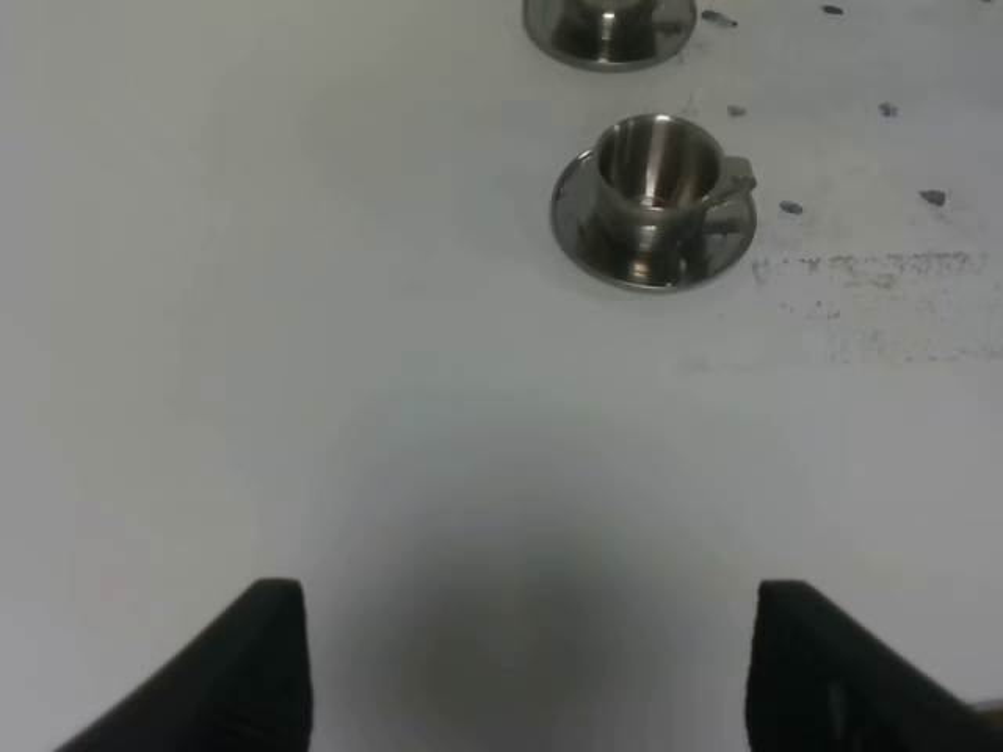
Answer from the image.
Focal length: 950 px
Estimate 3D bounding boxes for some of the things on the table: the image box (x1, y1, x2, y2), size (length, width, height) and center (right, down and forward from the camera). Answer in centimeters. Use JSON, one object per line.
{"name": "metal saucer", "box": [552, 149, 757, 293], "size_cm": [9.4, 5.8, 1.9], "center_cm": [6.7, -6.6, 44.1]}

